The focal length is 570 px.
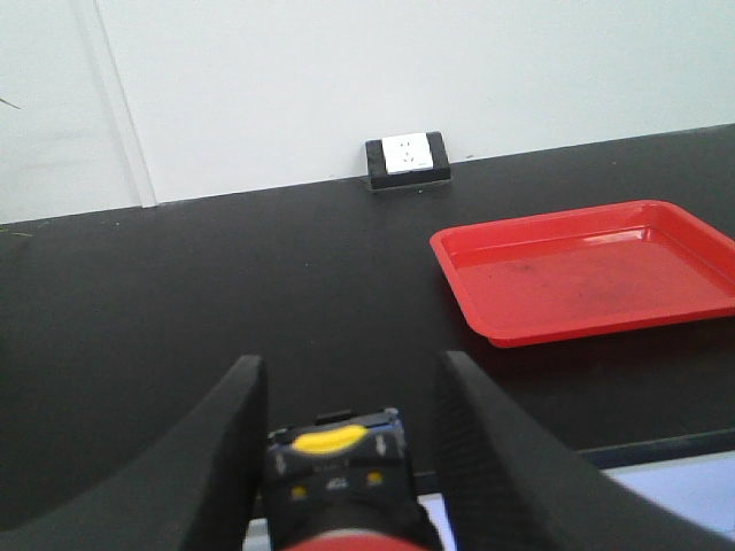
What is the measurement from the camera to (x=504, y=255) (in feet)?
2.47

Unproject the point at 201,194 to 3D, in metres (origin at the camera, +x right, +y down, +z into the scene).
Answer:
(-0.305, -0.110, 1.119)

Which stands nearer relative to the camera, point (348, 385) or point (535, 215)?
point (348, 385)

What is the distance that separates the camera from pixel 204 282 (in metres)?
0.80

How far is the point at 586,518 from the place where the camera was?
0.07 m

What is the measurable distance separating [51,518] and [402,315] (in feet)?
1.99

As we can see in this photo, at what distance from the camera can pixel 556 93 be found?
3.543 ft

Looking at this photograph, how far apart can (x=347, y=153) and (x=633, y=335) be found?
66.2cm

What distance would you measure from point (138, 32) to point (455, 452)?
1.05 meters

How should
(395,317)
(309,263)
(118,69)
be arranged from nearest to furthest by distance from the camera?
(395,317) < (309,263) < (118,69)

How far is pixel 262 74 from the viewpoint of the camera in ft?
3.37

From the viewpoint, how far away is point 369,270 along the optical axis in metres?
0.77

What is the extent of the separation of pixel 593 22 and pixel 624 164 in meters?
0.26

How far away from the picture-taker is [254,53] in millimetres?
1009

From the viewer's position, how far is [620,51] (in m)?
1.05

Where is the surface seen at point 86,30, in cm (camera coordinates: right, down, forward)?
(-46.1, -37.6, 97.6)

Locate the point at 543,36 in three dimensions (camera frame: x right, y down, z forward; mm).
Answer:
(336, -386, 1031)

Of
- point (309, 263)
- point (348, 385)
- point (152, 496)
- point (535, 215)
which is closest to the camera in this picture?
point (152, 496)

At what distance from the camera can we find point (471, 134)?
1.10m

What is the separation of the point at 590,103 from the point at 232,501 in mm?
1156

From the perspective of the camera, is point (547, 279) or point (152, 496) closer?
point (152, 496)

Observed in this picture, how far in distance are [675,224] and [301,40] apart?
664 mm
